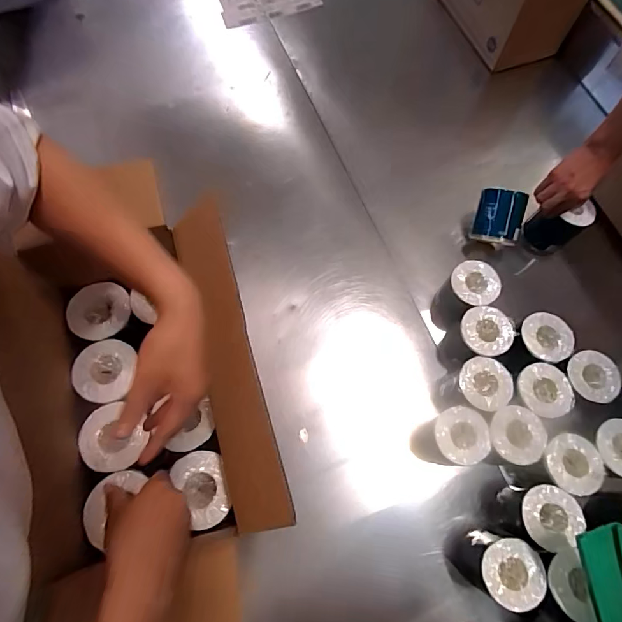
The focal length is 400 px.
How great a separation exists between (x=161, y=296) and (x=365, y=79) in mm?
1190

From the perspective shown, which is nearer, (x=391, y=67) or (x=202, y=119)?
(x=202, y=119)

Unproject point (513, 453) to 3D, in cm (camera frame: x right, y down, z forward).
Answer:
(33.1, 23.2, 65.8)

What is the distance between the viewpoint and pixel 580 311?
92.9 cm

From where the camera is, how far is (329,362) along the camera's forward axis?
0.834 meters

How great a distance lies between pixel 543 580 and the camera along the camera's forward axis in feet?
1.931

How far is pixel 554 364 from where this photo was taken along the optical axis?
2.317 feet

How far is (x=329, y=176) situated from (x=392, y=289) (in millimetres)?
331

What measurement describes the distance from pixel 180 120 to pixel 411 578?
1189 mm

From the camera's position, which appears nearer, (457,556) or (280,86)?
(457,556)

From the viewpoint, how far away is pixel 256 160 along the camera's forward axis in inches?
40.63

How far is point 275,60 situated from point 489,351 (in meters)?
0.906

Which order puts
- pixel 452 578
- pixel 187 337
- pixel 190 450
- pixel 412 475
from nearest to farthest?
pixel 187 337 → pixel 190 450 → pixel 452 578 → pixel 412 475

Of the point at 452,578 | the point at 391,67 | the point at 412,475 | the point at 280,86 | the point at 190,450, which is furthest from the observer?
the point at 391,67

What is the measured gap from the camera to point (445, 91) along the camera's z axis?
1252 millimetres

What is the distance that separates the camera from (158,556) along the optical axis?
0.375 meters

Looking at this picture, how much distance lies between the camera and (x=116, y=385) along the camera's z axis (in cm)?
58.1

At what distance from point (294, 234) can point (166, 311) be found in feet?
2.028

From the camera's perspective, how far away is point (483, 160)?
1.026 m

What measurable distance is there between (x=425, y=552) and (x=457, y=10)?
1.334 m

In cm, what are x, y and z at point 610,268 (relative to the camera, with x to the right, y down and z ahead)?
(66.7, -9.4, 89.8)

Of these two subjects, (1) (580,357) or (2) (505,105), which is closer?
(1) (580,357)

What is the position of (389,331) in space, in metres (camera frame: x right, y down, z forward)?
(0.162, 0.043, 0.840)
